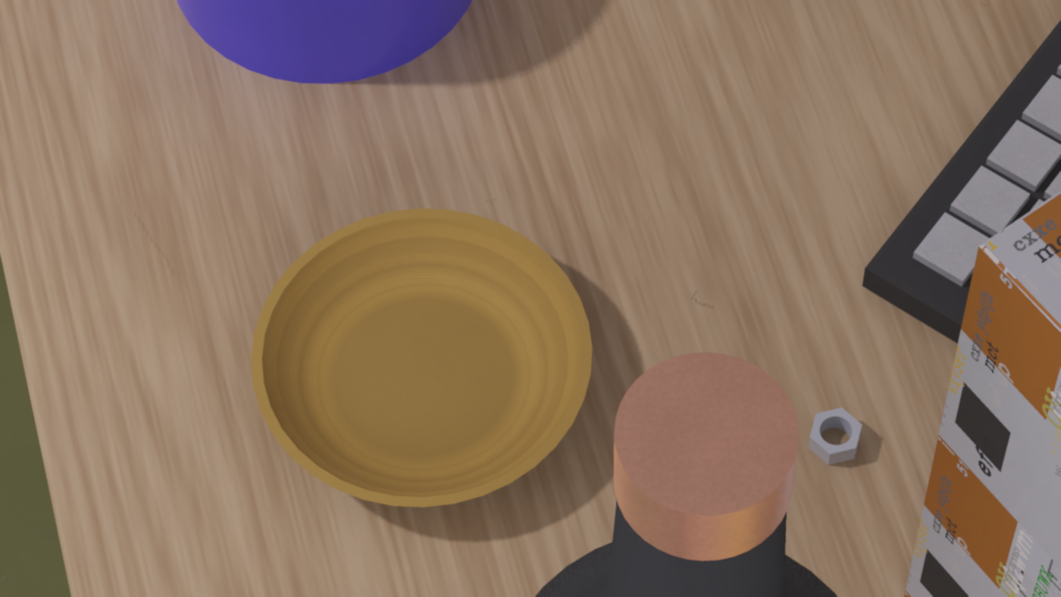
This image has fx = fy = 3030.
[request] Camera distance of pixel (x=983, y=380)?
[reply] Roughly 675 mm.
[request] In this picture, how far from the camera is the nut at (x=838, y=422)?
[reply] Roughly 828 mm.
[request] Let me know whether the bowl at (x=421, y=357) is farther from the camera than 500 mm.
[reply] Yes.
[request] Please tell me the depth of pixel (x=640, y=395) as seen from the camera.
[reply] Roughly 496 mm.
[request] From the camera, how far is pixel (x=577, y=348)?
[reply] Roughly 827 mm.
[request] If you measured straight from the bowl at (x=421, y=357) to the nut at (x=838, y=422) with a ruler, what would you get?
[reply] Roughly 116 mm.
[request] Check if pixel (x=1028, y=91) is closer to camera than pixel (x=988, y=383).
[reply] No.
[request] Along the viewing direction, how far away is pixel (x=173, y=556)?
[reply] Roughly 815 mm.
